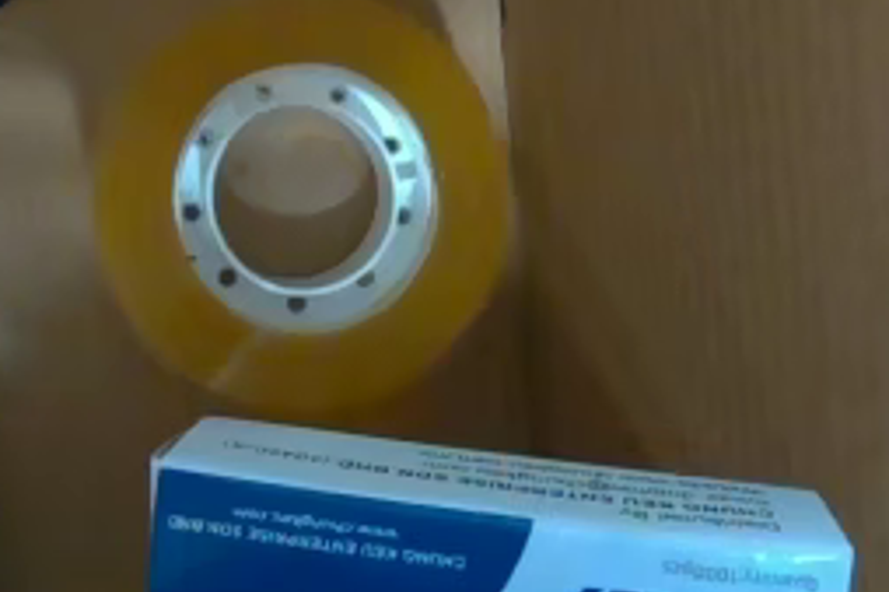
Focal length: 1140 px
Q: quick one: x, y, z of the tape roll from the camera in centimeters? axes x right, y down, z forward.
A: (-2.1, 1.0, 15.3)
